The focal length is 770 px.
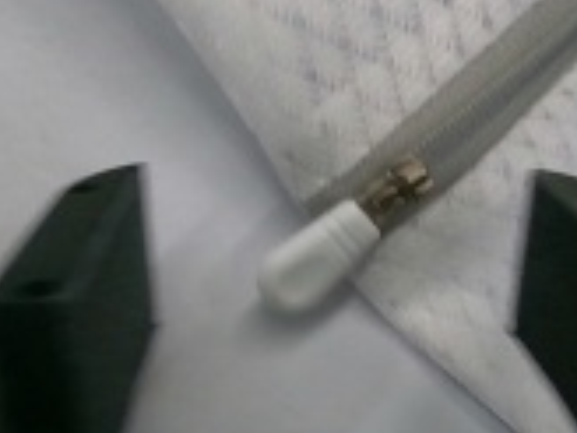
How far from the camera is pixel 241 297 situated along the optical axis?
122 millimetres

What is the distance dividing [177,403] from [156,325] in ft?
0.040

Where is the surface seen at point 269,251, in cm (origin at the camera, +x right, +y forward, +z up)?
(-0.3, 12.6, -0.6)

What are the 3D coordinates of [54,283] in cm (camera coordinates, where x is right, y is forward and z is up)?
(-2.2, 7.2, -0.6)

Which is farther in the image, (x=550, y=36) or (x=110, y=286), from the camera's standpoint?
(x=550, y=36)

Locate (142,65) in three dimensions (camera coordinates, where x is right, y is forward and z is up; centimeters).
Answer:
(-2.5, 13.3, 2.6)

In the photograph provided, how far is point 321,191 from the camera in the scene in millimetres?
130

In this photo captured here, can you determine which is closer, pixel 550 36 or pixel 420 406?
pixel 420 406

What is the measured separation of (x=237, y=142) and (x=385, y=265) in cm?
3.3

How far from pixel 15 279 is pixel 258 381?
5.3 cm

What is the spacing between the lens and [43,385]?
0.231 ft

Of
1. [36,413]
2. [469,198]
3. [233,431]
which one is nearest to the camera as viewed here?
[36,413]

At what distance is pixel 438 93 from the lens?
0.140 meters

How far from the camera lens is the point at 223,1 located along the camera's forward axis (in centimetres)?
13.8

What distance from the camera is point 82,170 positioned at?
4.90 inches

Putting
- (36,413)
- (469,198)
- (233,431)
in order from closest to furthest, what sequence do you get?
(36,413), (233,431), (469,198)

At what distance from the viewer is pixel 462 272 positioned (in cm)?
12.9

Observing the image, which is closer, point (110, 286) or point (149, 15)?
point (110, 286)

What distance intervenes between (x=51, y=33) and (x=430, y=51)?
6.8 centimetres

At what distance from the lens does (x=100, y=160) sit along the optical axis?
12.6cm

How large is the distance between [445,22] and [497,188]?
1.31 inches

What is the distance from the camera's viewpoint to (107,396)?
0.078m
